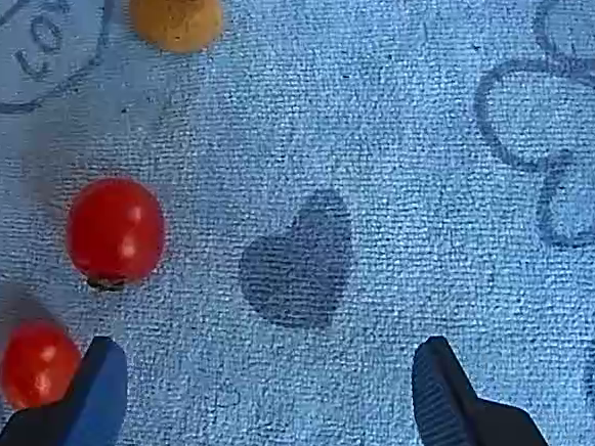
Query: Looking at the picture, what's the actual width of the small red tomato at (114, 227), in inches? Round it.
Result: Roughly 1in
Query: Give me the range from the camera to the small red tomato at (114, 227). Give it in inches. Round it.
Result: Roughly 6in
